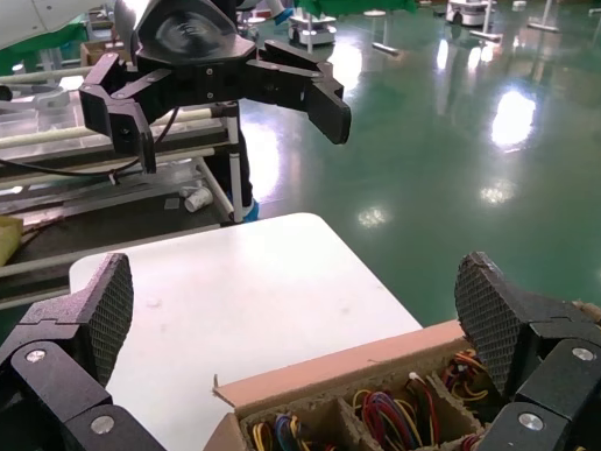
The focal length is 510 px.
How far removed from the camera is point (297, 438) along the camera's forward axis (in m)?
0.37

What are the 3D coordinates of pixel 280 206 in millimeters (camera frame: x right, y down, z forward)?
(-118, -99, 2766)

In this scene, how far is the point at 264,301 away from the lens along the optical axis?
0.96 m

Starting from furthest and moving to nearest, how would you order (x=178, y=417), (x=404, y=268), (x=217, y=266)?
(x=404, y=268) → (x=217, y=266) → (x=178, y=417)

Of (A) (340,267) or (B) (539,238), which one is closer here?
(A) (340,267)

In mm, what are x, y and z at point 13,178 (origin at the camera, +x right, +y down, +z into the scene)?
(-768, -125, 1296)

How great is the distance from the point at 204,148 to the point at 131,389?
2.818ft

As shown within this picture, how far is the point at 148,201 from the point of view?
1820mm

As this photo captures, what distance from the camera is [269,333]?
886 mm

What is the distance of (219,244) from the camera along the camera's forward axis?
111.2cm

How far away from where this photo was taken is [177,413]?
29.03 inches

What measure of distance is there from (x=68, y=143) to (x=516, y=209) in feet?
7.27

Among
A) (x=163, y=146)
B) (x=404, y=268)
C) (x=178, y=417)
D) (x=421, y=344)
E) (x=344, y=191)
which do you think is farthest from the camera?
(x=344, y=191)

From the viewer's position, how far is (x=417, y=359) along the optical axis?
474 mm

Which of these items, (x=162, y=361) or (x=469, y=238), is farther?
(x=469, y=238)

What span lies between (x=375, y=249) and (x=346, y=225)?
238 mm

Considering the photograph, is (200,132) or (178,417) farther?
(200,132)

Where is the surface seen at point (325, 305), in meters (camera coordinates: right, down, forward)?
(0.044, 0.150, 0.950)

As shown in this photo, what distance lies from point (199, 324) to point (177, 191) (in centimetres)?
106.0

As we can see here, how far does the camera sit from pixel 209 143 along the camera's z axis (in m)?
1.48

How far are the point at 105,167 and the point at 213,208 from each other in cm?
47.7

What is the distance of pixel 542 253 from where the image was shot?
7.875ft

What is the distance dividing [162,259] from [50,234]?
77.3cm
